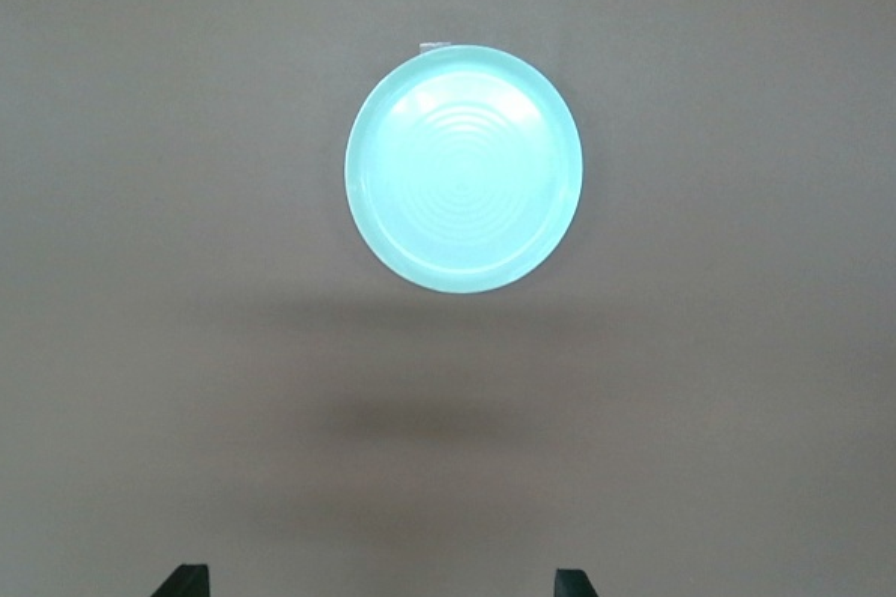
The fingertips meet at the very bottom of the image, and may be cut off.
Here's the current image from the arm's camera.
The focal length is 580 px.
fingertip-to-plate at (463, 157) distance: 14.7 inches
